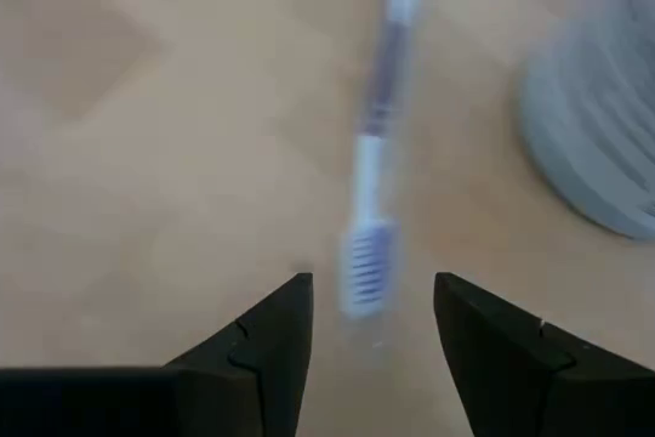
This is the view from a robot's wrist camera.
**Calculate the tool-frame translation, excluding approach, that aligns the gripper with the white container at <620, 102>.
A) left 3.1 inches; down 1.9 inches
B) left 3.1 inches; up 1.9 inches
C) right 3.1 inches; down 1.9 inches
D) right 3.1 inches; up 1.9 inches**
D

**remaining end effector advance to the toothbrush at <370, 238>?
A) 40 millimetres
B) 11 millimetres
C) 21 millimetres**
A

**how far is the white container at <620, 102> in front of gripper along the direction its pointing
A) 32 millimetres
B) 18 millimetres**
A

